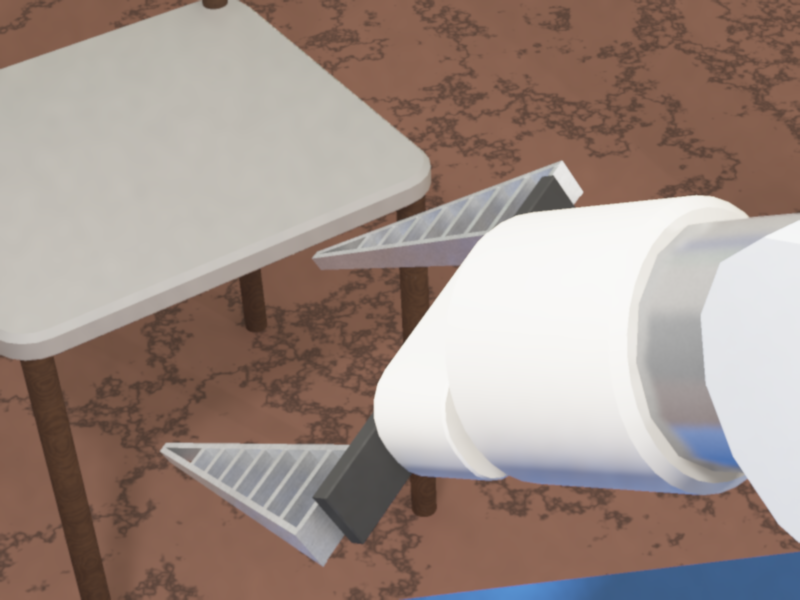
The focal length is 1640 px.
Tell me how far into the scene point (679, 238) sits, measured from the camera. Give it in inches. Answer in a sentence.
Its depth is about 15.4 in.
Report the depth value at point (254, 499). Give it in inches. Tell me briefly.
Roughly 18.4 in from the viewpoint.
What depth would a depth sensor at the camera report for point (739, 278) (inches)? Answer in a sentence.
Its depth is about 13.4 in.
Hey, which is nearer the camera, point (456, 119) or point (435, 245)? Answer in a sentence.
Point (435, 245) is closest.
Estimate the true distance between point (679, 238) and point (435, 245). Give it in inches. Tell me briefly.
Around 5.6 in, point to point.
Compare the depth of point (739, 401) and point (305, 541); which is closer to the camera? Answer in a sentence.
The nearer one is point (739, 401).
